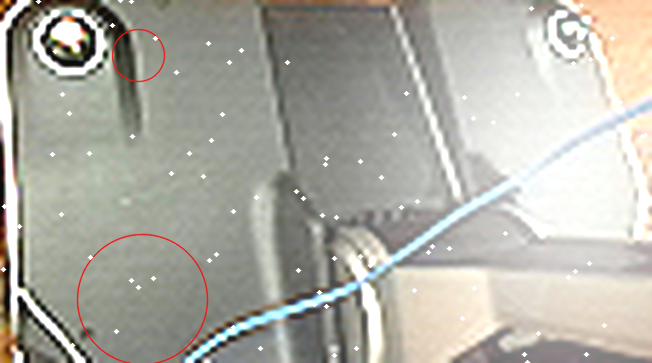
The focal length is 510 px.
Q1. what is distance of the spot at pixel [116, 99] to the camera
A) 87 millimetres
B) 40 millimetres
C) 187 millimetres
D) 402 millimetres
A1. D

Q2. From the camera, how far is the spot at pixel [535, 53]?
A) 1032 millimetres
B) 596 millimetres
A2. B

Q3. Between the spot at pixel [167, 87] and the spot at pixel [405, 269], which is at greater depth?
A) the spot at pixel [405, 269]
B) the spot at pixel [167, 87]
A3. B

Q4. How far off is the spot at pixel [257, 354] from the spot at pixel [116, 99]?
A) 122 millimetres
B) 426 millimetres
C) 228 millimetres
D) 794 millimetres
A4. C

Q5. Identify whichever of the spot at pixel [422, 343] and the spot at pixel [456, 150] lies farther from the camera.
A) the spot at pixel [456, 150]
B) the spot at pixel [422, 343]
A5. A

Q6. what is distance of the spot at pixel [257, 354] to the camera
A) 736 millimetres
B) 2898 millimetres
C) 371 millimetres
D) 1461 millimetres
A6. C

